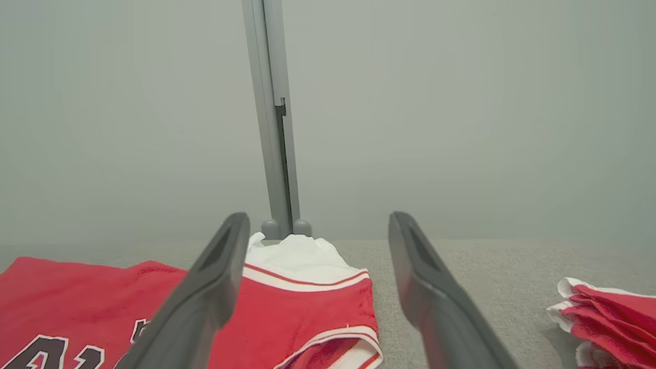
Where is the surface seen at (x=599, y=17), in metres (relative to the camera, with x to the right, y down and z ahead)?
(0.452, -0.280, 0.587)

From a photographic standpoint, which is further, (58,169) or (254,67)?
(58,169)

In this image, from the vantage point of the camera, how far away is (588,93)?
2.072ft

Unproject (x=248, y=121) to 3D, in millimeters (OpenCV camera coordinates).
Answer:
(-165, -130, 705)

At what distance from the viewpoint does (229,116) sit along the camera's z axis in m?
0.703

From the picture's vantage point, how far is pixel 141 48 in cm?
66.4

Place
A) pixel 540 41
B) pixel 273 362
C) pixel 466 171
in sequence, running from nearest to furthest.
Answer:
1. pixel 273 362
2. pixel 540 41
3. pixel 466 171

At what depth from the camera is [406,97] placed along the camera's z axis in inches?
25.98

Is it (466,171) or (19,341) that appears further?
(466,171)

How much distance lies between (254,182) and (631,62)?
731 millimetres

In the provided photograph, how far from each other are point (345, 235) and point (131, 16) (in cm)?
61.6

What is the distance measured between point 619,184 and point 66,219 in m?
1.231

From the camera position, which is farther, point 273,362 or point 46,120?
point 46,120

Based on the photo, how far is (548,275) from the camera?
34.9 cm

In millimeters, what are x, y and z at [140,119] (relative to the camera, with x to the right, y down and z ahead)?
(-400, -138, 717)

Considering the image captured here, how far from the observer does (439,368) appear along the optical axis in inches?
2.76

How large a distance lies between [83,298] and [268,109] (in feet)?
1.559

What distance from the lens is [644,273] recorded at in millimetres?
355

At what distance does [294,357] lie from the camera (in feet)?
0.771

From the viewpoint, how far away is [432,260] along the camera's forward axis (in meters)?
0.087

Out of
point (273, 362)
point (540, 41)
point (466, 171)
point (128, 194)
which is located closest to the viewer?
point (273, 362)

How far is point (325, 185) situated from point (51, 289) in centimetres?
50.3

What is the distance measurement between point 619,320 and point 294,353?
0.674 feet
